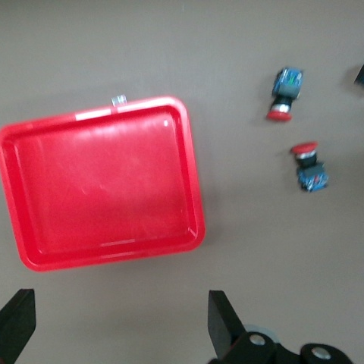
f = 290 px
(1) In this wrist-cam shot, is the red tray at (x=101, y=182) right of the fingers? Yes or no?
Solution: no
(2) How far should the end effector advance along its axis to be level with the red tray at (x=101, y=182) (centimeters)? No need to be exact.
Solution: 36
